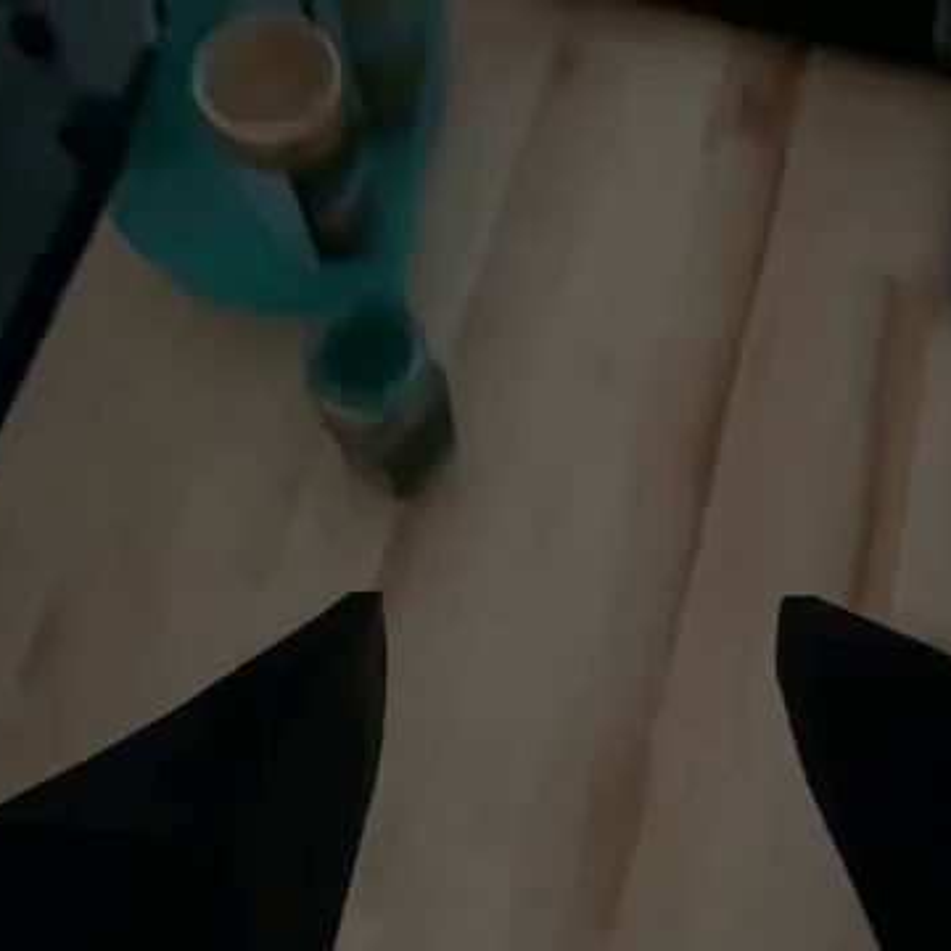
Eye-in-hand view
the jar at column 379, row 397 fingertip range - 0.213 meters
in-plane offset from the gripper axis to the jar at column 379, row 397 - left 0.060 meters / down 0.024 meters
